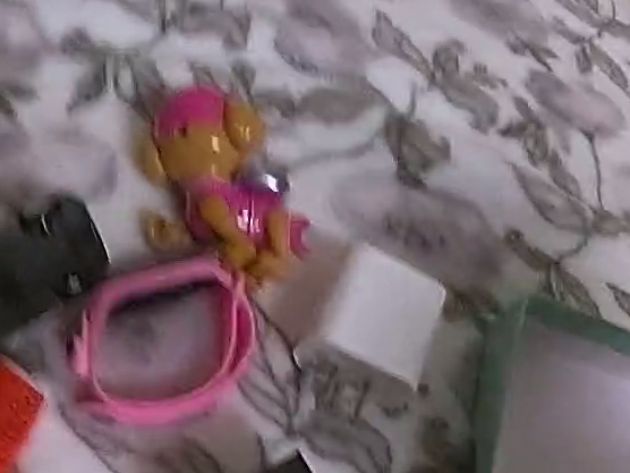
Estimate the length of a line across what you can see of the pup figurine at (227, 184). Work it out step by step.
Actual size ≈ 5.8 cm
Endpoints: (141, 152), (284, 205)
Size in the image = √((284 - 141)² + (205 - 152)²) = 153 px
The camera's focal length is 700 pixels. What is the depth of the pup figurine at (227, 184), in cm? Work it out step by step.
Distance = focal length × actual size / size in the image = 700 × 5.8 / 153 = 26.5 cm
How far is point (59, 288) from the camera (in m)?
0.221
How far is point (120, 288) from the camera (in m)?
0.224
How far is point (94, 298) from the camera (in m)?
0.223
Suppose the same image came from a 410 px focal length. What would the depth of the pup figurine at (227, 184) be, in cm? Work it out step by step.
Distance = focal length × actual size / size in the image = 410 × 5.8 / 153 = 15.5 cm
